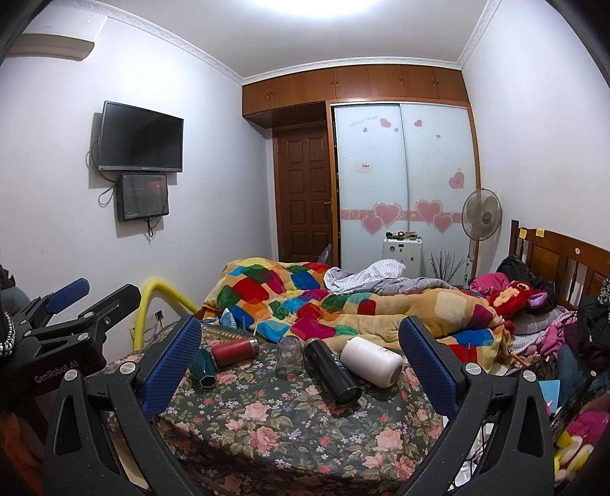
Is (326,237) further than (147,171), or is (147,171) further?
(326,237)

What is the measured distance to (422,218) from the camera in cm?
210.6

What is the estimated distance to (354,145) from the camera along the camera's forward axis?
2.20 m

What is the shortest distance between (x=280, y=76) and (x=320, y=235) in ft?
7.02

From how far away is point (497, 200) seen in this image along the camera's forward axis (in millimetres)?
1374

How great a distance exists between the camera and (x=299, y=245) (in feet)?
10.74

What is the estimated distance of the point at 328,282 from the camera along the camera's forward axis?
51.30 inches

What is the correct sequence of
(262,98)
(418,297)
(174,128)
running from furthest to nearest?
1. (262,98)
2. (174,128)
3. (418,297)

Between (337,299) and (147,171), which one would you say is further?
(147,171)

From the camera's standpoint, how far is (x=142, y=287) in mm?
1348

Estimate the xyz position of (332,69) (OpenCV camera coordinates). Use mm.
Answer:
(392, -2033, 2017)

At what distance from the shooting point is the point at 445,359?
0.243ft

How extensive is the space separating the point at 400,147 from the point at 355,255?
121.6 centimetres

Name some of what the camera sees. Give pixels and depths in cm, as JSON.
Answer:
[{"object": "white flask", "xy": [370, 359], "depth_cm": 45.8}, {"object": "dark green cup", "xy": [203, 369], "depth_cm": 48.1}, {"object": "black flask", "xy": [331, 371], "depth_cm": 45.7}, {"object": "red flask", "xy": [236, 351], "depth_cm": 57.4}]

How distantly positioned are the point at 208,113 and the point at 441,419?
258.5 cm

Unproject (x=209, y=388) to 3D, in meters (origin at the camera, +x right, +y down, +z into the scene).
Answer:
(-0.216, 0.333, 0.480)

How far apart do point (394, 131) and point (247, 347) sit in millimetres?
2340

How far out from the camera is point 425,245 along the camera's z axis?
2130 millimetres
